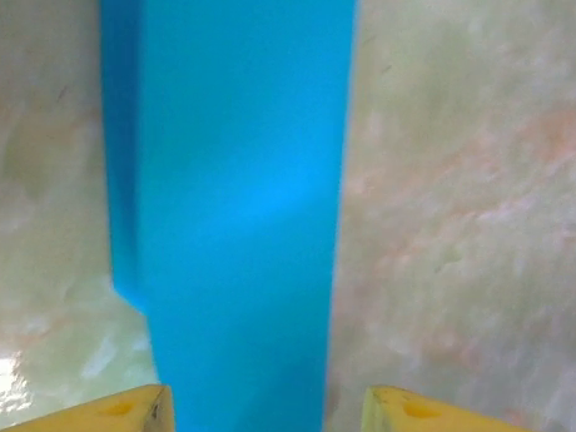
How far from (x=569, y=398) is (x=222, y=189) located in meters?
0.510

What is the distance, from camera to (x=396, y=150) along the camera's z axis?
233 millimetres

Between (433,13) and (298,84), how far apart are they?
9.6 centimetres

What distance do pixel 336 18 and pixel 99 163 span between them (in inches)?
4.01

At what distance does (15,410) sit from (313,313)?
0.382 ft

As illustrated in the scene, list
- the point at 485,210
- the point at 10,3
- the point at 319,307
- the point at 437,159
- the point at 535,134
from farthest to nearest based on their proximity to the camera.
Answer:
the point at 535,134
the point at 485,210
the point at 437,159
the point at 319,307
the point at 10,3

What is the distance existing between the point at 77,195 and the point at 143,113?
30mm

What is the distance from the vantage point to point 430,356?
29.5 centimetres

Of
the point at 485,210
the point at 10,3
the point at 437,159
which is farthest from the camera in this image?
the point at 485,210

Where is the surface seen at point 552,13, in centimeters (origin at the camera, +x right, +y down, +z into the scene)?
(16.3, -12.5, 31.2)

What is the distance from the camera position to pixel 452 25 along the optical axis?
0.244 meters

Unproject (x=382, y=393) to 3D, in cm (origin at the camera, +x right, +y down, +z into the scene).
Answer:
(1.7, 3.1, 8.7)

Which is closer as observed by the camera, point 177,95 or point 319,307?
point 177,95

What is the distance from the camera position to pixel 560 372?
1.554ft

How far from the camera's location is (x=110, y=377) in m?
0.155

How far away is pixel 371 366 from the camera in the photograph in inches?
10.00

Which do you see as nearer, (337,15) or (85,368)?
(85,368)

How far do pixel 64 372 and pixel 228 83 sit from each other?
102 millimetres

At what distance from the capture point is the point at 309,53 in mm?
177

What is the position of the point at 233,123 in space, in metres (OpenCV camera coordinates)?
(-0.018, -0.030, 0.159)

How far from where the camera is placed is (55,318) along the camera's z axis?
0.139 m

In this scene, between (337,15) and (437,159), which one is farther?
(437,159)

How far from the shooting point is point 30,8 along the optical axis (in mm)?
120
